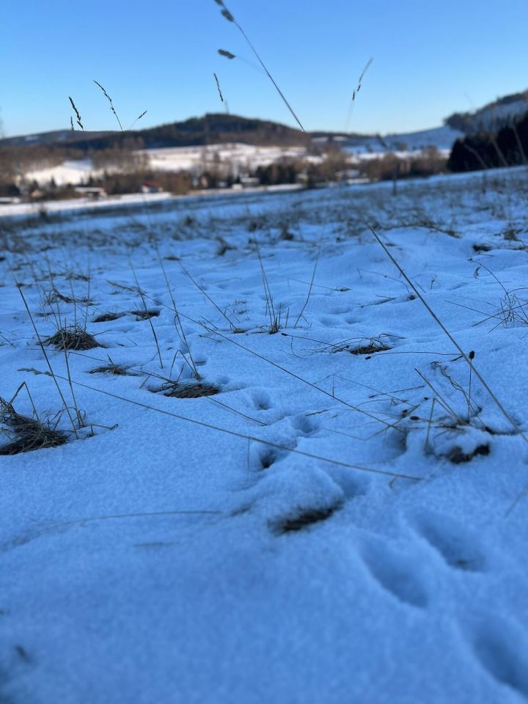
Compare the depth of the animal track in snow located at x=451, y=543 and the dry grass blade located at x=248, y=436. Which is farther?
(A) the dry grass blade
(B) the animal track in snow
A
